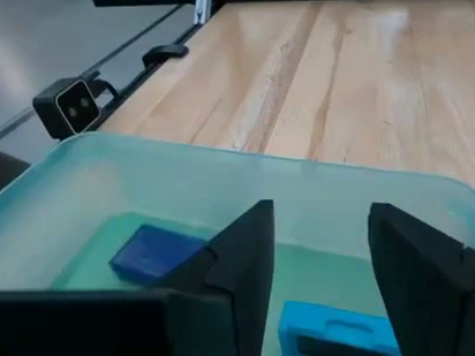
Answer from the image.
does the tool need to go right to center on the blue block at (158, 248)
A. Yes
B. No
B.
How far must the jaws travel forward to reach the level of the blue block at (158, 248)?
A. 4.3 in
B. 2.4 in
A.
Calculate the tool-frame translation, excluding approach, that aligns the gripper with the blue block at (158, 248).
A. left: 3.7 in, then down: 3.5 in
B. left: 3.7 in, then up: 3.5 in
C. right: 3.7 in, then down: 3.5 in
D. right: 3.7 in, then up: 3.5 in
A.
